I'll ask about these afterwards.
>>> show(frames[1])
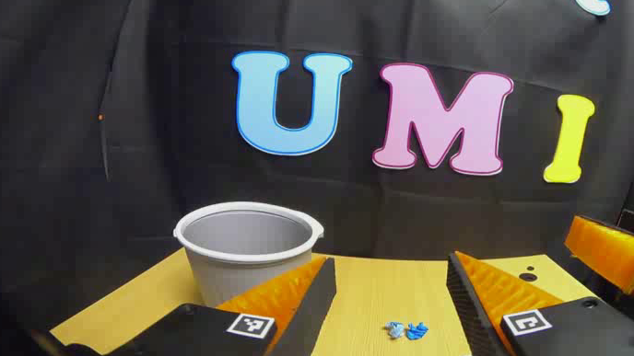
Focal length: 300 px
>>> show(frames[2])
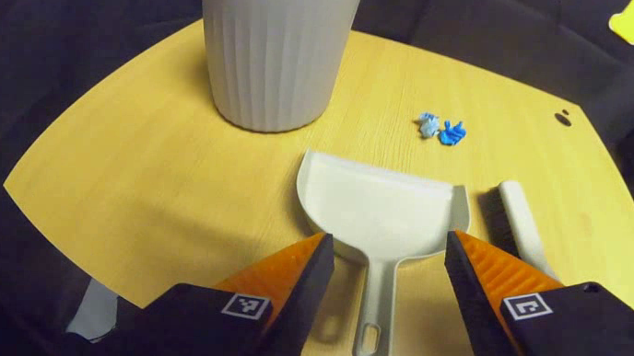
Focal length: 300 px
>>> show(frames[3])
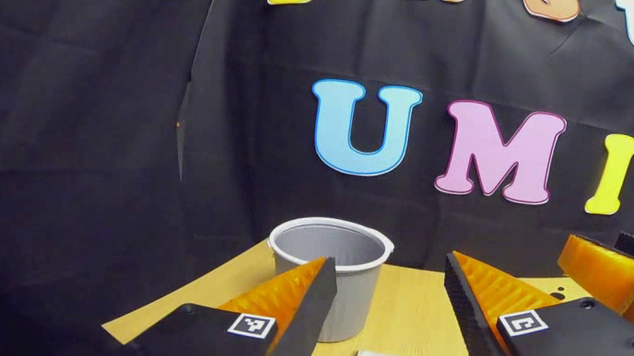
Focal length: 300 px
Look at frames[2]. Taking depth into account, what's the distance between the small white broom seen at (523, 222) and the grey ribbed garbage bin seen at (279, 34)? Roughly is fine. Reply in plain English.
approx 0.36 meters
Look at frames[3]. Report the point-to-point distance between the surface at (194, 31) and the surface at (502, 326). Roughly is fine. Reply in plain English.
Roughly 1.14 meters.
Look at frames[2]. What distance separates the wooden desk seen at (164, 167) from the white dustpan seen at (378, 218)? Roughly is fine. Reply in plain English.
0.27 meters
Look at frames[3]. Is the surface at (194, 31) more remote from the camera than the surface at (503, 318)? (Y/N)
Y.
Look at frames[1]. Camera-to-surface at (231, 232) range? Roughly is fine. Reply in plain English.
Its depth is about 0.55 meters.
